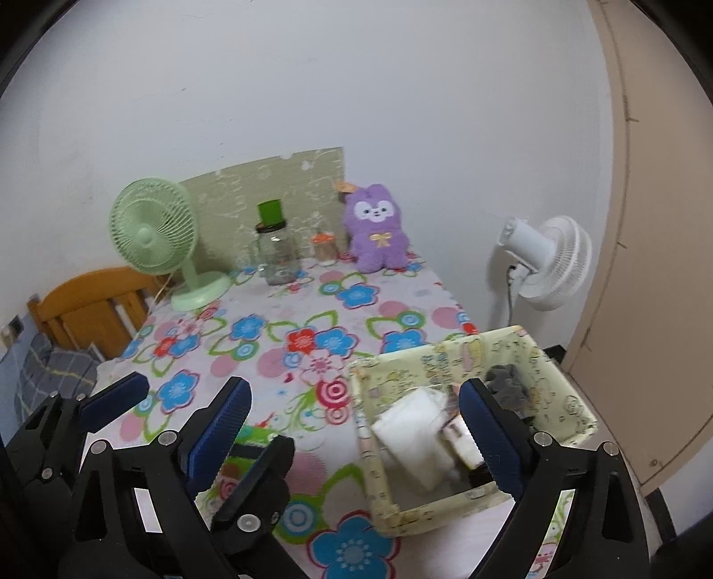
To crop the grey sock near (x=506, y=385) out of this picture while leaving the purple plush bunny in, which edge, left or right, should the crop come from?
right

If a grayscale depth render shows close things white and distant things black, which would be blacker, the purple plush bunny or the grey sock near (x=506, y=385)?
the purple plush bunny

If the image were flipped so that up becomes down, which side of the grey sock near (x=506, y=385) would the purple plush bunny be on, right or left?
left

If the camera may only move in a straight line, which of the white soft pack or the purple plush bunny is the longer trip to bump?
the purple plush bunny

